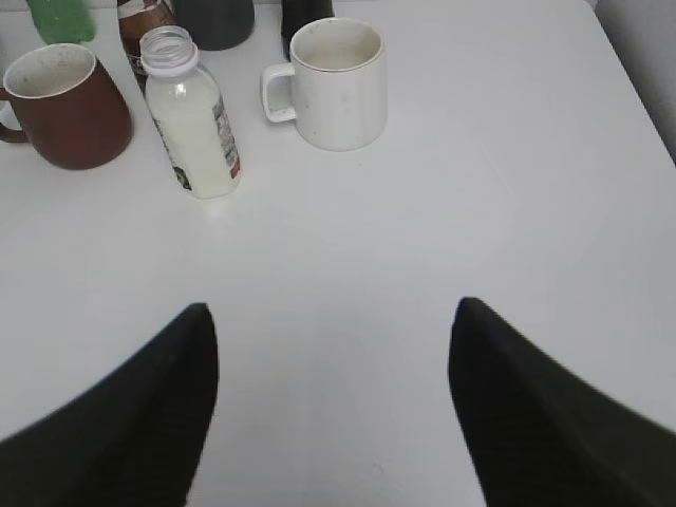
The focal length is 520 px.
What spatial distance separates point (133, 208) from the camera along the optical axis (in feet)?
1.466

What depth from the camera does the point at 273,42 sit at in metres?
0.590

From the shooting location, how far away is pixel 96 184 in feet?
1.527

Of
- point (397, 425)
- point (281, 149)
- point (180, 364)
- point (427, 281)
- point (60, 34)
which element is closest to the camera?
point (180, 364)

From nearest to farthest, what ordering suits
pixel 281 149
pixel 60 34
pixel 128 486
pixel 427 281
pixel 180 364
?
pixel 128 486
pixel 180 364
pixel 427 281
pixel 281 149
pixel 60 34

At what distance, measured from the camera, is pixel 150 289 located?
0.397 m

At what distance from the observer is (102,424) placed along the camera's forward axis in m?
0.072

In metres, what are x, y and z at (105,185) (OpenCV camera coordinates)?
(-0.209, -0.043, 0.464)

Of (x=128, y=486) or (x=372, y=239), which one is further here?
(x=372, y=239)

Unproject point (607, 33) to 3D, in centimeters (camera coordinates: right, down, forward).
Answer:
(30.9, -23.2, 60.3)

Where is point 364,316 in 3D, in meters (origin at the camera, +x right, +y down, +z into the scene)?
(0.018, 0.060, 0.376)

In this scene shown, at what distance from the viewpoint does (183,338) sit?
0.098 m

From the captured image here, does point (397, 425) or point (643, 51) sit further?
point (643, 51)

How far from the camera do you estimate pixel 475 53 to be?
55.5cm

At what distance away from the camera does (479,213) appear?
0.427 m

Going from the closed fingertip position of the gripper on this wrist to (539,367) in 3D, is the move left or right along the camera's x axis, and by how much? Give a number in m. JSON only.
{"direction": "right", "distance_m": 0.035}

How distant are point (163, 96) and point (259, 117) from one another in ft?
0.491

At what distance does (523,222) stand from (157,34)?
0.309 m

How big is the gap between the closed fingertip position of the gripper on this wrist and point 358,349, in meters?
0.247

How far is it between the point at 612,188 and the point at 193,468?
0.428m

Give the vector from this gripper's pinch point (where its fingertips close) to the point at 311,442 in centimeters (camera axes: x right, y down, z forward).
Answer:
(-1.7, 10.5, 20.6)

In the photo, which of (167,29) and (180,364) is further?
(167,29)

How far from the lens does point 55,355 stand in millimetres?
369

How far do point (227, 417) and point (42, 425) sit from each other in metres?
0.283

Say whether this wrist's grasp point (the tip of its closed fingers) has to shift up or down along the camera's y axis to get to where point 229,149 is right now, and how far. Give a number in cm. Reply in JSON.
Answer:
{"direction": "up", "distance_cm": 9.5}

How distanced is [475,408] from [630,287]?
332 millimetres

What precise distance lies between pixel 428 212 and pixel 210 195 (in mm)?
186
